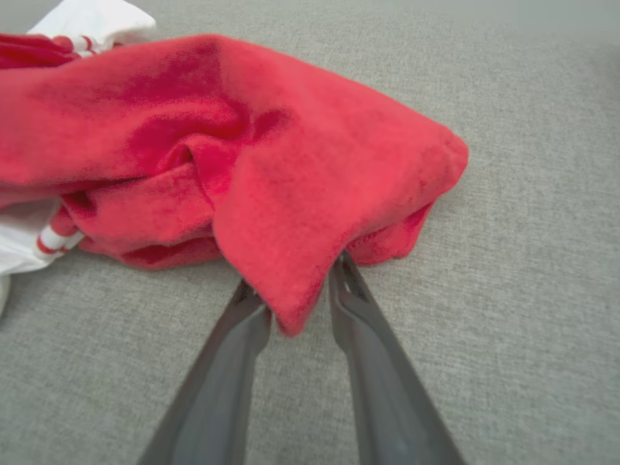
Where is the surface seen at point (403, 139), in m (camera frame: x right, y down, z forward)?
(0.030, -0.030, 0.104)

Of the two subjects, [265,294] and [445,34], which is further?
[445,34]

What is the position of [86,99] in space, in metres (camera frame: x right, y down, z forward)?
(-0.065, -0.039, 0.088)

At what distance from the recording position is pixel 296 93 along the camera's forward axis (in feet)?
0.28

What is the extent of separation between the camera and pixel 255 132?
0.09m

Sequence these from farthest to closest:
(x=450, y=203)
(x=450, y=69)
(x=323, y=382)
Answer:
(x=450, y=69), (x=450, y=203), (x=323, y=382)

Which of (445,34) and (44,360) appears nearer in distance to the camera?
(44,360)

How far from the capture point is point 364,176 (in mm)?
92

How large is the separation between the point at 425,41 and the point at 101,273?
0.823ft

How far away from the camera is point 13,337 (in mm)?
111

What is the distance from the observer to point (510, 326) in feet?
0.37

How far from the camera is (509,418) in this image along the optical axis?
0.10 m

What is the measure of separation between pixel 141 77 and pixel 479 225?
5.27 inches

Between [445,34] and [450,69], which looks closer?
[450,69]

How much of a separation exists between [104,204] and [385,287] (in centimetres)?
9.9

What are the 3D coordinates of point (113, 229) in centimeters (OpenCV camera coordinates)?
(-6.1, -0.1, 9.5)

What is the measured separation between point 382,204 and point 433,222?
5.4cm

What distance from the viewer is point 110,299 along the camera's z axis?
118 mm

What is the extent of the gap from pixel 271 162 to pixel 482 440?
0.333ft

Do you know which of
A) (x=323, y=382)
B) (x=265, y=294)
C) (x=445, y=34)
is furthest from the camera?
(x=445, y=34)

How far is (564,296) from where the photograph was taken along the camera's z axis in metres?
0.12

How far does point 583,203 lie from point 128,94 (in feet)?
0.60

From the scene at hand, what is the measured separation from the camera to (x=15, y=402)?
101 mm
